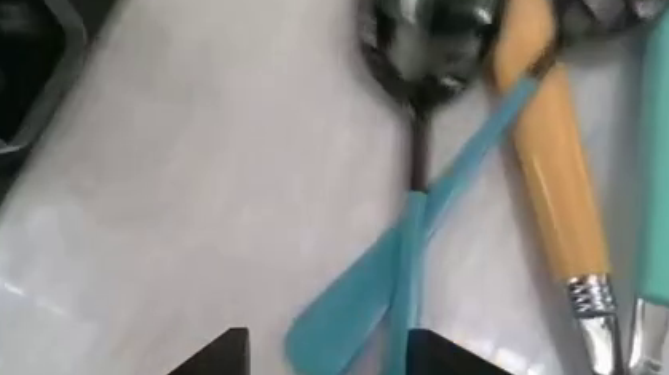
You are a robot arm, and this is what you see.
In the left-right direction, how far is the teal-handled spoon at (412, 246) from the fingers? I need it in cm. Just the number. Positive means right.
2.3
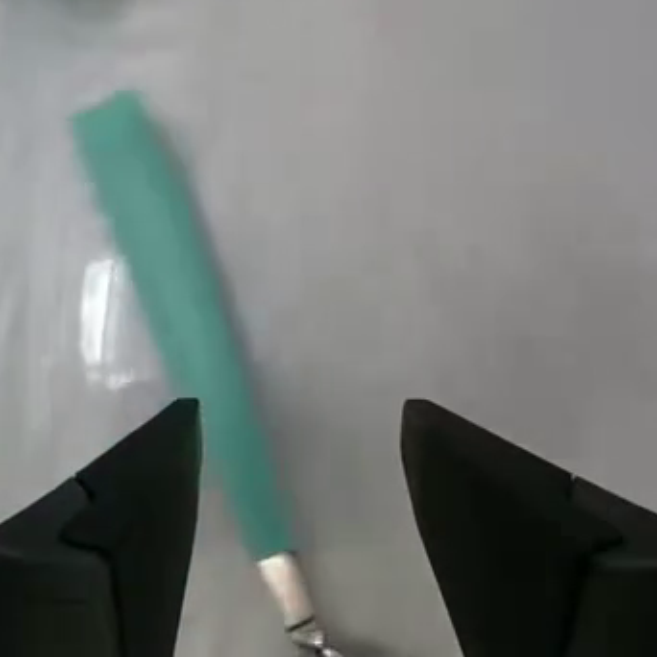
In the left-right direction, how far is the teal-handled spoon at (181, 296) from the fingers? I need it in cm. Just the number. Count right as positive.
-2.7
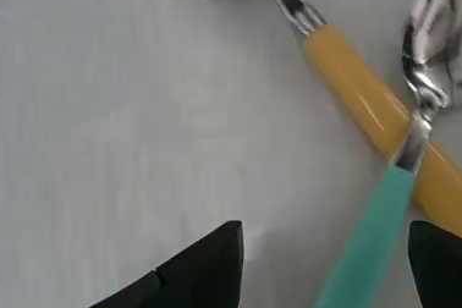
In the left-right direction, how far is the orange-handled spoon at (384, 105) from the fingers? I need it in cm. Just the number. Use signs: + is right.
2.3
